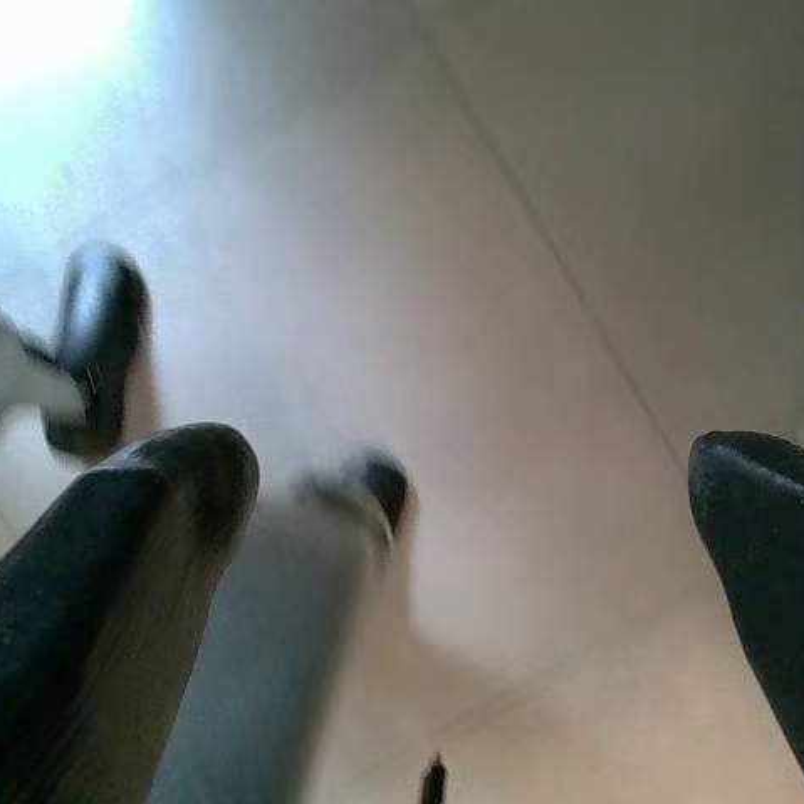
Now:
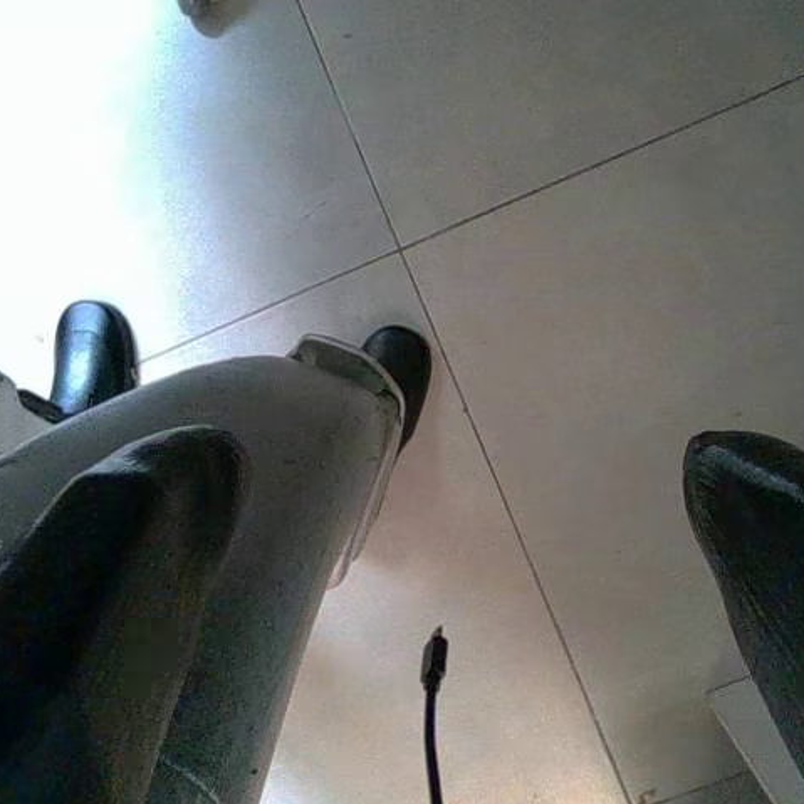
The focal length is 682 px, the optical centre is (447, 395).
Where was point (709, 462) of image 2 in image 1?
on the gripper
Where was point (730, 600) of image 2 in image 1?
on the gripper
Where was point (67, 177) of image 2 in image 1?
out of view
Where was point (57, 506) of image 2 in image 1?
on the gripper
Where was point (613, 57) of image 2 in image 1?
out of view
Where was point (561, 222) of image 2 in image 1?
out of view
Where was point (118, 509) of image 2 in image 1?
on the gripper
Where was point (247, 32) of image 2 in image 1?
out of view
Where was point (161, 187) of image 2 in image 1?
out of view
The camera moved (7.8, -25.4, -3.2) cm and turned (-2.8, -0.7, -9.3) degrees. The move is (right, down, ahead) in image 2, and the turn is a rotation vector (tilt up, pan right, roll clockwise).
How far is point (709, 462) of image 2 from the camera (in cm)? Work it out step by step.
Same point in image 1: it moves with the camera, so can't triangulate
Depth ≈ 9.2 cm
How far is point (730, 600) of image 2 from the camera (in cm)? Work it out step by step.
Same point in image 1: it moves with the camera, so can't triangulate
Depth ≈ 9.1 cm
